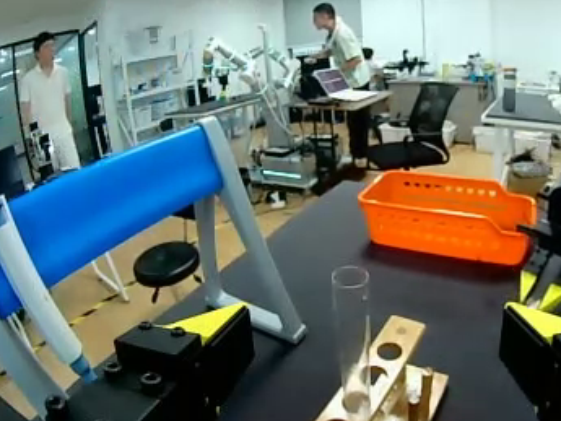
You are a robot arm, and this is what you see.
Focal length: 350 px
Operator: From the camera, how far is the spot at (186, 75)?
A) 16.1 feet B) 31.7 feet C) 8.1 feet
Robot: A
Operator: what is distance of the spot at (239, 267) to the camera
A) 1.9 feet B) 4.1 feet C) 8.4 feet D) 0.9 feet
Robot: A
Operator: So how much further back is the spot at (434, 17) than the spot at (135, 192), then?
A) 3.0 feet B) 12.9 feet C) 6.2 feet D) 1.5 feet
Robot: B
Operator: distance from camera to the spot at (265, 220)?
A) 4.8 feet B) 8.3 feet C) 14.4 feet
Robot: B
